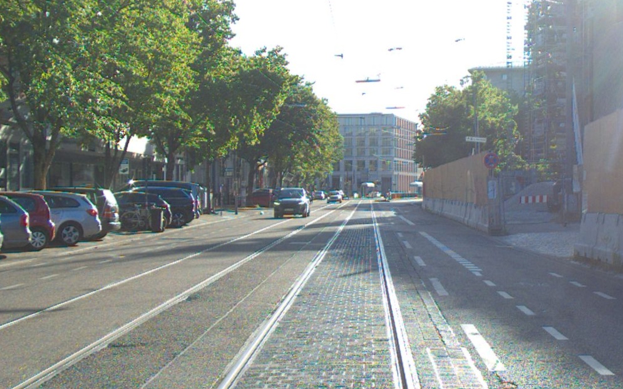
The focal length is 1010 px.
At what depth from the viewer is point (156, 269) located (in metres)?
19.6

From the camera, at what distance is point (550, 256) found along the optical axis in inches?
917

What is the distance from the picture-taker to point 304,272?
18586 mm

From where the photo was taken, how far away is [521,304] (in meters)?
12.9

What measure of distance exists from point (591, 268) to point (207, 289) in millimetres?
7915

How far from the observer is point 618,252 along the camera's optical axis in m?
19.8

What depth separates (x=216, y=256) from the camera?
75.8 feet

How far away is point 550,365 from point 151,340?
4.20 m

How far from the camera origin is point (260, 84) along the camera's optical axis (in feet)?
162

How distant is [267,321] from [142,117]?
2996 cm

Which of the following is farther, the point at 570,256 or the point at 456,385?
the point at 570,256

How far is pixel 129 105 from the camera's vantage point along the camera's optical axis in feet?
110

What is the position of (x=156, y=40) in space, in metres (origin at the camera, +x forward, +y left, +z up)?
(37.22, 5.52, 5.28)

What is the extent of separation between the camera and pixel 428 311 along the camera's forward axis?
40.2 feet

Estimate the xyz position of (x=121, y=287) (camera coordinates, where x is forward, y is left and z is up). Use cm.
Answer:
(1618, 293, -138)

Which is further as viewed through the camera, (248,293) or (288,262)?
(288,262)

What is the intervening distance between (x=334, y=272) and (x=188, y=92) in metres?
31.4

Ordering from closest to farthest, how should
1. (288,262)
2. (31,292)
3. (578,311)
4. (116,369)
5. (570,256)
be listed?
(116,369) → (578,311) → (31,292) → (288,262) → (570,256)

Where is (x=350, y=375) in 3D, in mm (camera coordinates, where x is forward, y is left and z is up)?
(8187, -315, -1396)

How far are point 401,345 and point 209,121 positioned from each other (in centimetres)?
4822

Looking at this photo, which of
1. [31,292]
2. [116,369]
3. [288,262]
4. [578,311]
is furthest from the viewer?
[288,262]

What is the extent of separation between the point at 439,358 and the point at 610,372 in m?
1.51

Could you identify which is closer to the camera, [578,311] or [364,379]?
[364,379]
